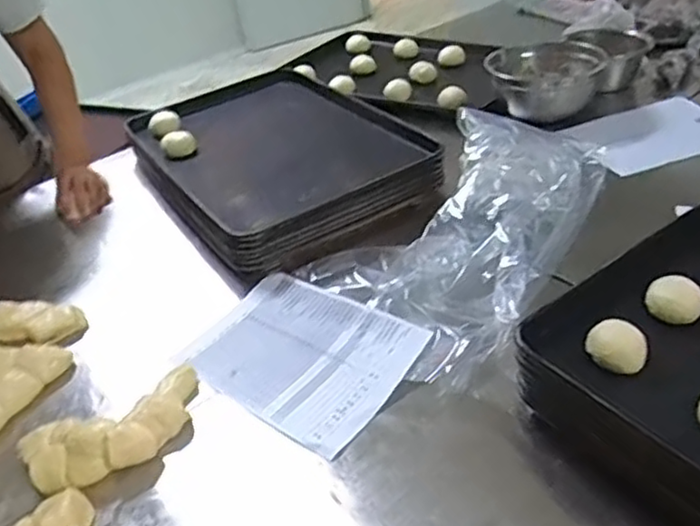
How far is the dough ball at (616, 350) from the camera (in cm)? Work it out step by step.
Endpoints: (584, 347), (648, 347)
True span ≈ 6.6 cm
Span in the image = 648 - 584 = 64 px
Focal length ≈ 690 px
Distance from the camera = focal length · true span / span in the image = 690 · 6.6 / 64 = 71.2 cm
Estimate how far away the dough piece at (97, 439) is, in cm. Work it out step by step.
Endpoints: (22, 460), (198, 384)
True span ≈ 21.7 cm
Span in the image = √((198 - 22)² + (460 - 384)²) = 192 px
Distance from the camera = focal length · true span / span in the image = 690 · 21.7 / 192 = 78.0 cm
